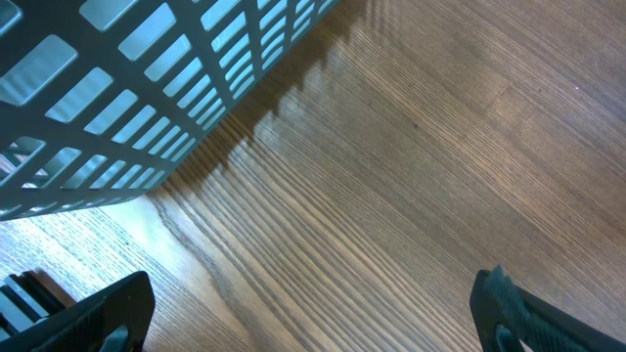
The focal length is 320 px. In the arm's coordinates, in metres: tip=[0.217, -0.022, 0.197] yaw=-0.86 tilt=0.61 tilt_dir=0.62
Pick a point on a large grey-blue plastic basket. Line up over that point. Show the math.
Large grey-blue plastic basket: pixel (129, 71)
Going straight down, the gripper lands at: (298, 245)
Gap right in the image ≈ -0.076 m
Gap up in the image ≈ 0.083 m
Image right, in the arm's axes = (cos(yaw), sin(yaw)) = (cos(-0.86), sin(-0.86)) = (0.652, -0.758)
Image up, in the arm's axes = (-sin(yaw), cos(yaw)) = (0.758, 0.652)
Move = gap right × image right + gap up × image up = -0.076 × (0.652, -0.758) + 0.083 × (0.758, 0.652) = (0.013, 0.112) m
Target = tip + move = (0.217, -0.022) + (0.013, 0.112) = (0.230, 0.090) m
Length of the move = √(0.013² + 0.112²) = 0.113 m
Lined up before the move (within 0.02 m)? 0.113 ≥ 0.02, so no
